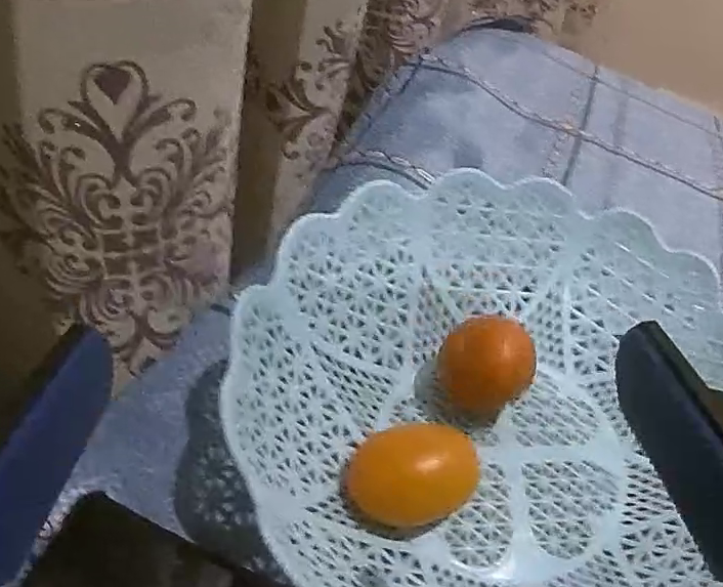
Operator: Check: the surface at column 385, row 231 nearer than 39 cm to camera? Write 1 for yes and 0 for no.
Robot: 1
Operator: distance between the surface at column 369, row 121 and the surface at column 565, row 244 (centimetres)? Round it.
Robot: ~17 cm.
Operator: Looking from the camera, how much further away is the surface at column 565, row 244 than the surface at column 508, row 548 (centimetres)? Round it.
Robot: ~6 cm.
